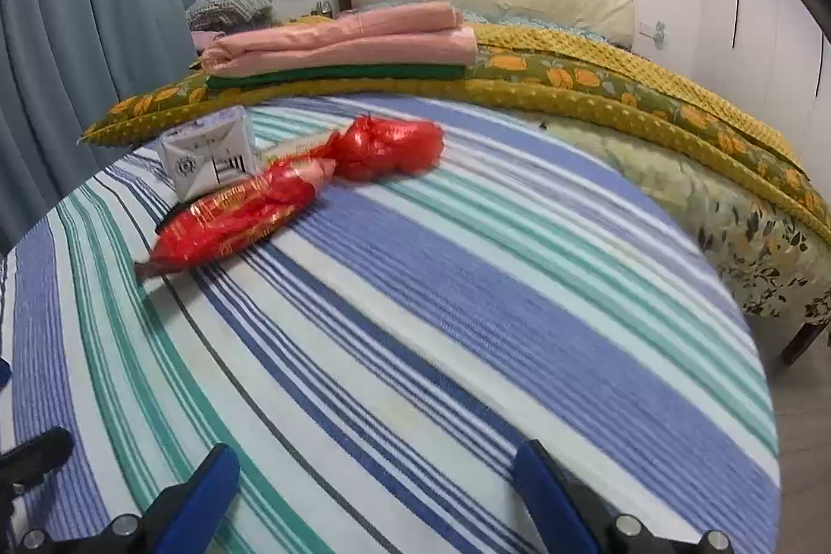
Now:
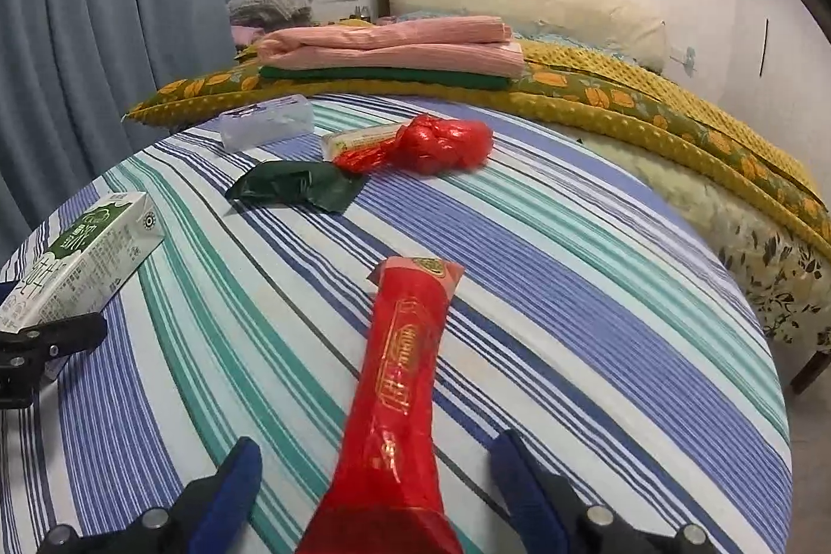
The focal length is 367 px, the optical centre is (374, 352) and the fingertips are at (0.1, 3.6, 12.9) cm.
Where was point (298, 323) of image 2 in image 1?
[219, 375]
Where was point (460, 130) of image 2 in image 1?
[401, 131]
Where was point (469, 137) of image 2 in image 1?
[411, 138]
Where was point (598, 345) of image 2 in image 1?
[547, 371]
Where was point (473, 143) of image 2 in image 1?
[415, 145]
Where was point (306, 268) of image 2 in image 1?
[229, 309]
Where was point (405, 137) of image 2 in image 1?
[336, 146]
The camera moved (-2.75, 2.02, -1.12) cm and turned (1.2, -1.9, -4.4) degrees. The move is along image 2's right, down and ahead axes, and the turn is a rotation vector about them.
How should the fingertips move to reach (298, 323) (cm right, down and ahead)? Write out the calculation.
In image 1: (219, 375)
Lens distortion: too large to triangulate
Depth ≈ 15.7 cm
Right of the camera = (x - centre x) * depth / focal length = (298 - 374) * 15.7 / 367 = -3.3 cm
Down from the camera = (y - centre y) * depth / focal length = (323 - 352) * 15.7 / 367 = -1.2 cm
Offset = (right, down, depth) - fingertips = (-3.3, -1.2, 15.7) - (0.1, 3.6, 12.9) = (-3.4, -4.8, 2.8) cm
Between the fingers? no
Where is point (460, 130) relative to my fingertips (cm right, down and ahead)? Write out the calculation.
In image 1: (401, 131)
Lens distortion: too large to triangulate
Depth ≈ 22.5 cm
Right of the camera ≈ 6.2 cm
Down from the camera ≈ -16.1 cm
Offset = (right, down, depth) - fingertips = (6.2, -16.1, 22.5) - (0.1, 3.6, 12.9) = (6.1, -19.7, 9.6) cm
Between the fingers? no
